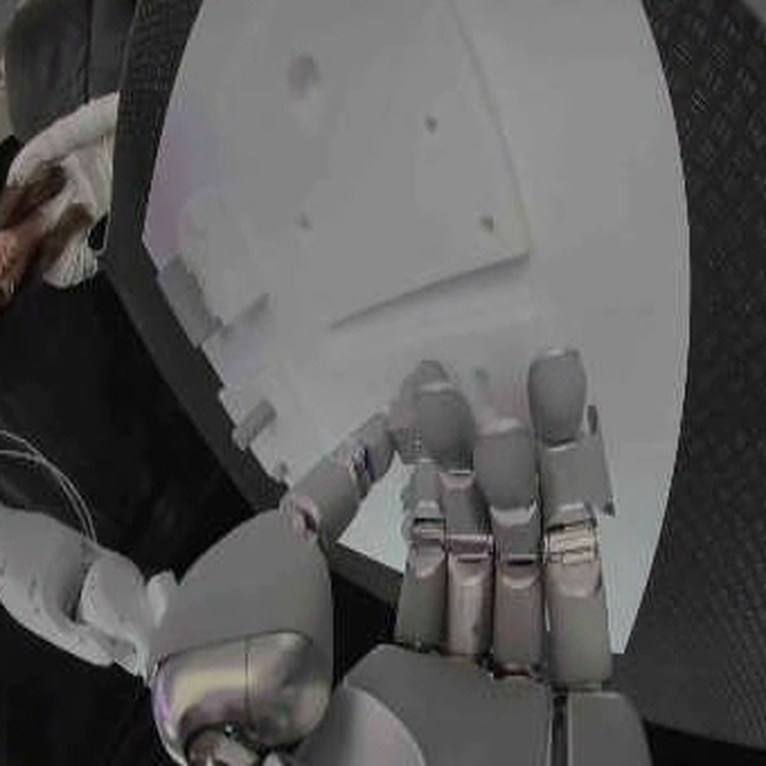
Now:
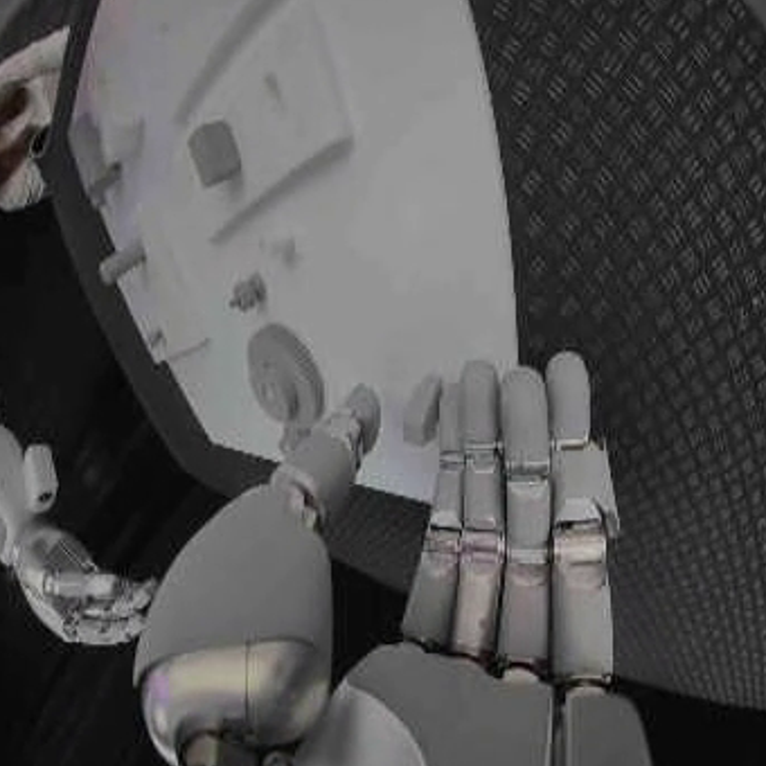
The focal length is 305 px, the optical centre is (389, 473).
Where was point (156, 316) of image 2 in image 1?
[279, 453]
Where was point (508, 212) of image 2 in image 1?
[662, 512]
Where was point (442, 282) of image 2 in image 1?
[604, 538]
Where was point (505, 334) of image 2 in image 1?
[641, 570]
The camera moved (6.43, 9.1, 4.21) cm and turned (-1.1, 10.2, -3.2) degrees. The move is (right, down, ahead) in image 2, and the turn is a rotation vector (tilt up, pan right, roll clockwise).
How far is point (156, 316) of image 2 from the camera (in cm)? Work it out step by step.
Match in image 1: (279, 453)
Lens distortion: too large to triangulate
Depth ≈ 22.7 cm
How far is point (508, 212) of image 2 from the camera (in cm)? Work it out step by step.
Match in image 1: (662, 512)
Lens distortion: too large to triangulate
Depth ≈ 8.6 cm
